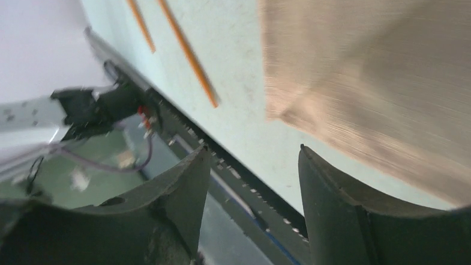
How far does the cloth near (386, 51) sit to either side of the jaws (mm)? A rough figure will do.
The horizontal offset in the image from the tool tip to the cloth is 64 millimeters right.
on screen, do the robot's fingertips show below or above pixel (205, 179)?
The robot's fingertips appear above pixel (205, 179) in the photo.
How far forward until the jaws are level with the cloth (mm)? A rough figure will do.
The axial distance from the jaws to the cloth is 23 millimeters.
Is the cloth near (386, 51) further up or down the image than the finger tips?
The cloth near (386, 51) is further up in the image.
